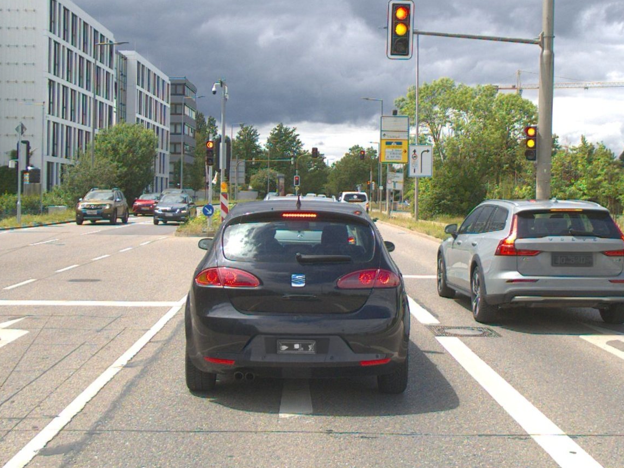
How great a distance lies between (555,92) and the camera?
22.3 meters

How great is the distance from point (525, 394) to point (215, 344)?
8.13 ft

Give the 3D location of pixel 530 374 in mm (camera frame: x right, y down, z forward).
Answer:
(1902, 1169, 7696)

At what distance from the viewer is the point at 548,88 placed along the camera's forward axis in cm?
2223

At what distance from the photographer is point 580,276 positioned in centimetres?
999

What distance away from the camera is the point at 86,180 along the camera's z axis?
51.0 metres

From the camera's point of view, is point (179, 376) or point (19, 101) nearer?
point (179, 376)

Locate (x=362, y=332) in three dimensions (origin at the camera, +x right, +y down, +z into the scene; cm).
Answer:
(36, 66, 628)

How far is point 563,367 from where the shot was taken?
8.01 metres

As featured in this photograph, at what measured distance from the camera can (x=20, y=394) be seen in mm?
6896

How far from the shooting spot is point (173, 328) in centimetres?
1007

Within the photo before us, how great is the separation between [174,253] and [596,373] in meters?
15.8

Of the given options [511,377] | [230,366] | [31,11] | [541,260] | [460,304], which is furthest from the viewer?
[31,11]

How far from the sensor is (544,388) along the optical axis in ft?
22.8

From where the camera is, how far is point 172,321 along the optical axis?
10.6 m

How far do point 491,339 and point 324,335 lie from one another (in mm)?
3686

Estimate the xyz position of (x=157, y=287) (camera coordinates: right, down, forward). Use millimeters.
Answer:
(-2524, 833, 14370)

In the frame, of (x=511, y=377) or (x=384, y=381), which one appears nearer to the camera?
(x=384, y=381)

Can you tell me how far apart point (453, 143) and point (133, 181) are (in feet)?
104

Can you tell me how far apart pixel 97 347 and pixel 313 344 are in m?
3.42

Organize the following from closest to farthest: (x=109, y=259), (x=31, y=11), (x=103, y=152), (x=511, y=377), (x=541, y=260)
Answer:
(x=511, y=377) < (x=541, y=260) < (x=109, y=259) < (x=103, y=152) < (x=31, y=11)

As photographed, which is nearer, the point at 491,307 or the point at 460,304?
the point at 491,307

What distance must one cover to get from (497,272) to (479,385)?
3.30 meters
